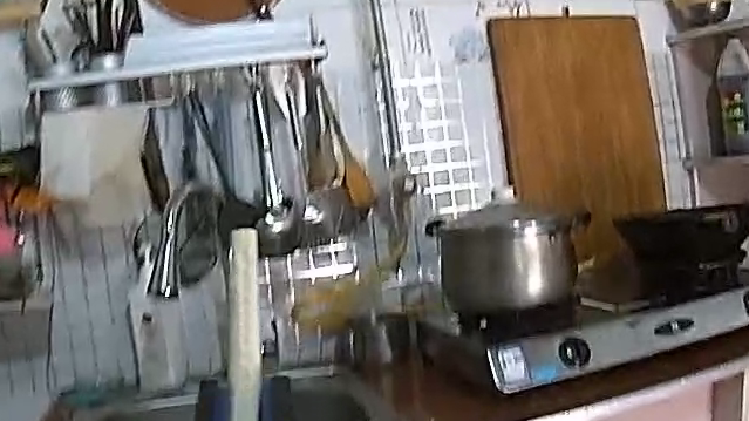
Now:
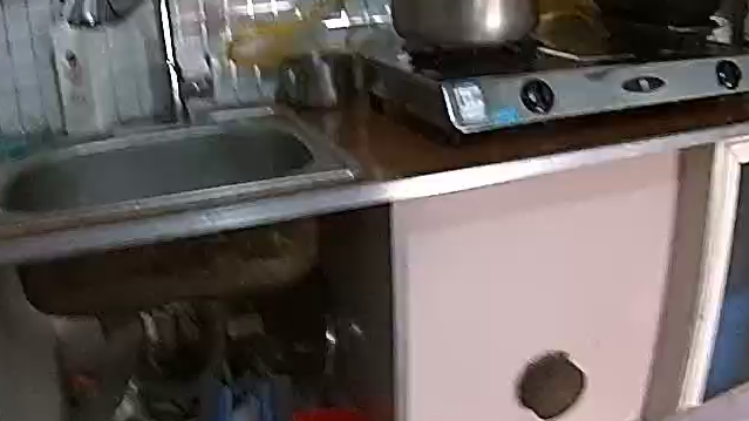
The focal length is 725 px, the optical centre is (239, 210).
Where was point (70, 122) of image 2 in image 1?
[145, 377]
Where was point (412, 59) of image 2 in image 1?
[460, 321]
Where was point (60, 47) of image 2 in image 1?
[136, 307]
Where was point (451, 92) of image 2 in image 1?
[495, 355]
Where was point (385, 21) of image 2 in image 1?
[436, 282]
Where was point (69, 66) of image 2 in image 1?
[144, 325]
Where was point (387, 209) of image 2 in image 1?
out of view
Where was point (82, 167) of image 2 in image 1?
out of view
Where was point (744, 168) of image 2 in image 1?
out of view
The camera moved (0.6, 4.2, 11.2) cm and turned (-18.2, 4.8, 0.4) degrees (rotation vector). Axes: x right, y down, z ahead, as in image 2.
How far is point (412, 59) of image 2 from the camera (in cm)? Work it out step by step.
Same point in image 1: (460, 321)
Lens distortion: too large to triangulate
Depth by eye ≈ 114.5 cm
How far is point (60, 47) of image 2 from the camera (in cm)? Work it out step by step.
Same point in image 1: (136, 307)
Lens distortion: too large to triangulate
Depth by eye ≈ 127.2 cm
